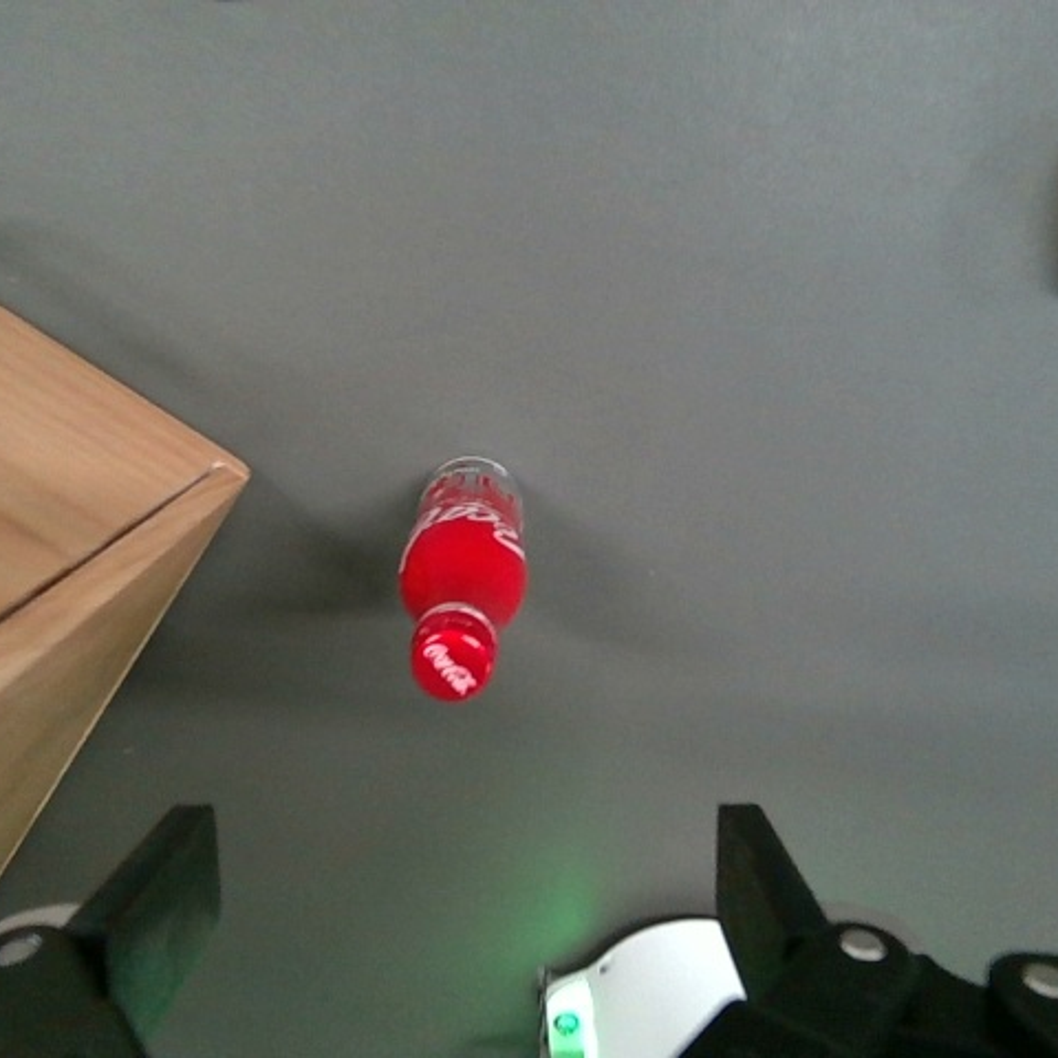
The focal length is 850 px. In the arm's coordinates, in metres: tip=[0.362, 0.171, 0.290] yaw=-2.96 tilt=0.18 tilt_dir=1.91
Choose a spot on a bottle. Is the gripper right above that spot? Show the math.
Bottle: pixel (463, 556)
Spot straight below the gripper: (473, 497)
Gap right in the image ≈ -0.004 m
Gap up in the image ≈ -0.014 m
Image right, in the arm's axes = (cos(yaw), sin(yaw)) = (cos(-2.96), sin(-2.96)) = (-0.984, -0.181)
Image up, in the arm's axes = (-sin(yaw), cos(yaw)) = (0.181, -0.984)
Move = gap right × image right + gap up × image up = -0.004 × (-0.984, -0.181) + (-0.014) × (0.181, -0.984) = (0.001, 0.015) m
Goal = tip + move = (0.362, 0.171) + (0.001, 0.015) = (0.363, 0.186) m
Length of the move = √(0.001² + 0.015²) = 0.015 m
Lined up (within 0.02 m)? 0.015 < 0.02, so yes
